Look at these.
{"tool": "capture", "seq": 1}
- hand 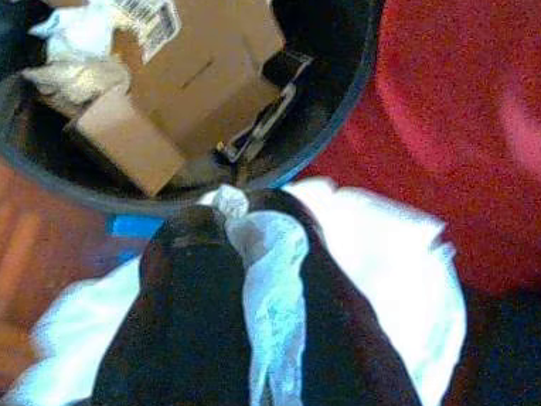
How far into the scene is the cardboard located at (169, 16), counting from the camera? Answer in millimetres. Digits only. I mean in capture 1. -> 463
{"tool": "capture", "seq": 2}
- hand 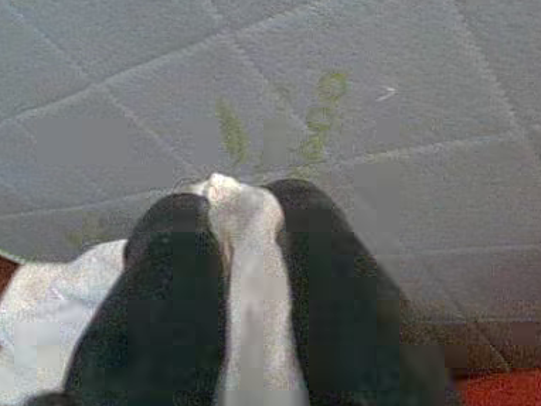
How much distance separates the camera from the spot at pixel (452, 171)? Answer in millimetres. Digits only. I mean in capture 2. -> 323
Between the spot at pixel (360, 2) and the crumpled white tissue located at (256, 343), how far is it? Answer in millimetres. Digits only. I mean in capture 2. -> 205
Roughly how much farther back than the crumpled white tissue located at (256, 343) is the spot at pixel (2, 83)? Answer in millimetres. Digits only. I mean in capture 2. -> 315
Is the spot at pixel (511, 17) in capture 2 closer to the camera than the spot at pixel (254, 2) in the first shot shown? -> yep
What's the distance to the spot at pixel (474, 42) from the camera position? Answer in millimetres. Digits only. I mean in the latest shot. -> 241
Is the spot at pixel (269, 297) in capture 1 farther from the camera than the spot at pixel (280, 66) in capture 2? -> nope
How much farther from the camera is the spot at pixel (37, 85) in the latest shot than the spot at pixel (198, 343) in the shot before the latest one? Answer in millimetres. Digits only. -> 307
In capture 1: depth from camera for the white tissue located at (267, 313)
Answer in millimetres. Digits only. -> 64
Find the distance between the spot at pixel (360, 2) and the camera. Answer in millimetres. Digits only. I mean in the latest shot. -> 238
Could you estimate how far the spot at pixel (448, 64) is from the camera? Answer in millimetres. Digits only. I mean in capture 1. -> 335
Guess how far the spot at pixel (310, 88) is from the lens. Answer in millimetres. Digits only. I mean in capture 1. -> 457
